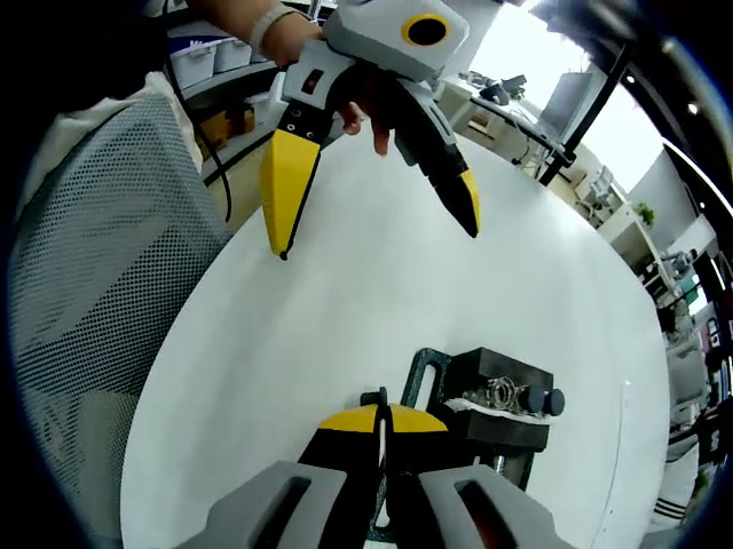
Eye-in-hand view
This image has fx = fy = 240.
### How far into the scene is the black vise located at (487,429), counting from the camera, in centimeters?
11.7 centimeters

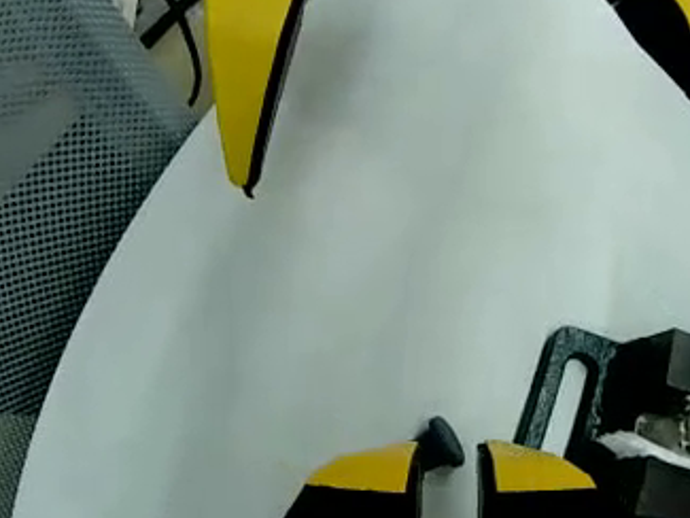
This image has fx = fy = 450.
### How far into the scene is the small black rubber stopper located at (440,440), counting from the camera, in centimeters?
13.7 centimeters

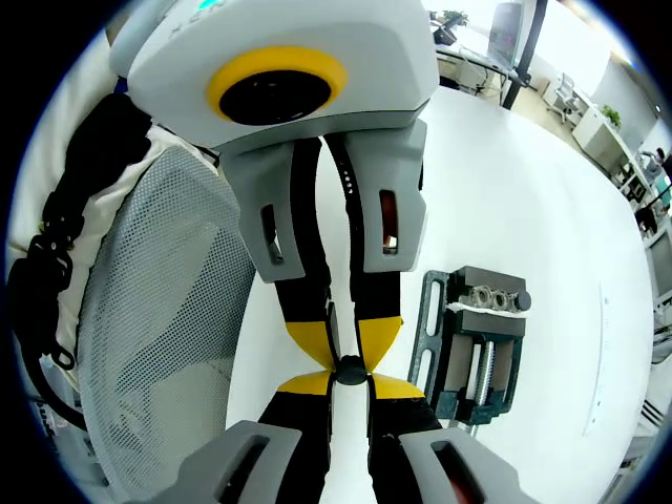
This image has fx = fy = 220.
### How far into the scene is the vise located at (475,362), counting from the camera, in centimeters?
19.0 centimeters

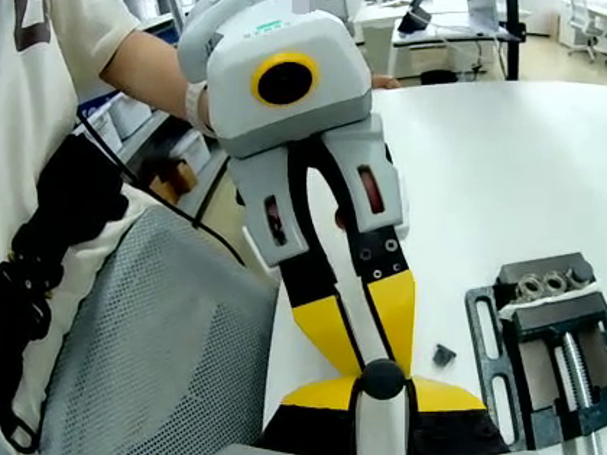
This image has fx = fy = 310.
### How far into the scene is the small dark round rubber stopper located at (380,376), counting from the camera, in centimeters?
11.1 centimeters

